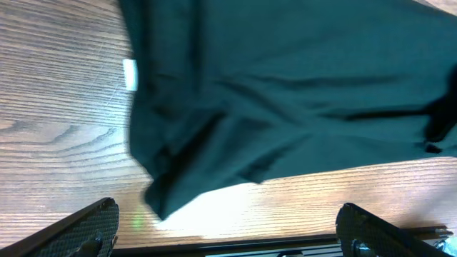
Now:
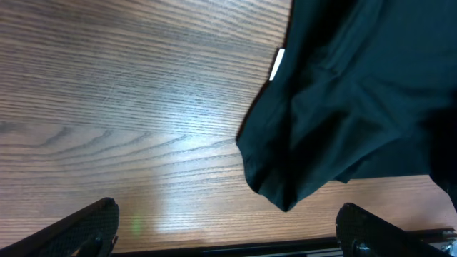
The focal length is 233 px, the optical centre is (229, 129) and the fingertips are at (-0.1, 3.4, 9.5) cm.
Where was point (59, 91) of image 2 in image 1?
[68, 92]
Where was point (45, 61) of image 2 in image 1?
[56, 64]
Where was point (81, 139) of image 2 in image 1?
[86, 137]
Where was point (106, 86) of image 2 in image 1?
[110, 87]
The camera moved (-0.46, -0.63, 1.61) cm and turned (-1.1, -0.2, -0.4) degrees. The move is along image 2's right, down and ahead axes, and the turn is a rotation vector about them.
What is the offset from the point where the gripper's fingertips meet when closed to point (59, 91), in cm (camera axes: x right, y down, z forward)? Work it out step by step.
Same point in image 1: (68, 92)
Lens distortion: small, but there's too little parallax to triangulate reliably
Estimated depth ≈ 16.5 cm
Right of the camera ≈ -12.2 cm
Down from the camera ≈ -2.7 cm
Offset = (right, down, depth) - fingertips = (-12.2, -2.7, 16.5) - (-0.1, 3.4, 9.5) = (-12.1, -6.1, 7.0) cm
Between the fingers? no
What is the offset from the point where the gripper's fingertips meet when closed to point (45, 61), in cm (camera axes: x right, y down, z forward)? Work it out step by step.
Same point in image 1: (56, 64)
Lens distortion: small
With the camera's turn undone = (56, 64) rotated by (1.1, 0.2, 0.4) degrees = (57, 58)
Parallax in x = 57 - 45 = 12 px
Pixels from centre = 57 - 229 = -172 px
Depth = (focal length · move right - pixels from centre · move ahead) / parallax = (233 · (-0.46) - (-172) · 1.61) / 12 = (-107.18 - (-276.92)) / 12 = 169.74 / 12 = 14.1 cm
Right of the camera ≈ -11.3 cm
Down from the camera ≈ -4.2 cm
Offset = (right, down, depth) - fingertips = (-11.3, -4.2, 14.1) - (-0.1, 3.4, 9.5) = (-11.2, -7.6, 4.6) cm
Between the fingers? no
